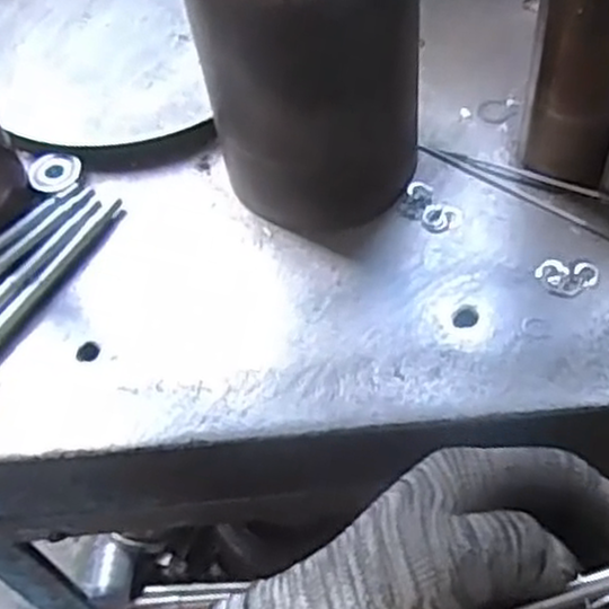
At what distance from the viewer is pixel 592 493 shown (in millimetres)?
327

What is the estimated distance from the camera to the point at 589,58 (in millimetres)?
461

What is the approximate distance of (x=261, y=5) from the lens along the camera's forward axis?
0.392 meters

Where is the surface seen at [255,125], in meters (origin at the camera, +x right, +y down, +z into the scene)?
(-0.028, -0.104, 0.483)

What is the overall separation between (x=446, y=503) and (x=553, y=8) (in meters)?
0.288

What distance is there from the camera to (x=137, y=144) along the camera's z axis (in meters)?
0.579

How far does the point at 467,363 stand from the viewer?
1.573 ft

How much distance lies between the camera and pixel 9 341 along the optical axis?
1.692 feet

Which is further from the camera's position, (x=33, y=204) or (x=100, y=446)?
(x=33, y=204)

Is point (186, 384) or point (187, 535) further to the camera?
point (187, 535)

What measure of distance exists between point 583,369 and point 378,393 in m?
0.117

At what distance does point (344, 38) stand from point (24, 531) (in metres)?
0.375

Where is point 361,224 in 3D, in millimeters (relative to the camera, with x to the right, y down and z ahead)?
(37, -52, 535)

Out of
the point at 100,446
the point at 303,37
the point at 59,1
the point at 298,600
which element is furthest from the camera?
the point at 59,1

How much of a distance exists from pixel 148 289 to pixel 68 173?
11.4cm

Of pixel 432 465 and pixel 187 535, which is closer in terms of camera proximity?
pixel 432 465

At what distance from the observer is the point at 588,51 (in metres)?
0.456

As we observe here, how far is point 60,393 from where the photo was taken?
493 millimetres

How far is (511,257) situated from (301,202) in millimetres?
136

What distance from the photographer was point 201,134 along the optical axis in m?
0.594

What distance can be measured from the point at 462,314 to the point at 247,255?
14.3 cm

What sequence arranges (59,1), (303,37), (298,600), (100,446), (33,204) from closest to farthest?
(298,600) → (303,37) → (100,446) → (33,204) → (59,1)

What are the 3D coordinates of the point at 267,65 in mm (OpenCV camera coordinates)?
(-19, -126, 436)
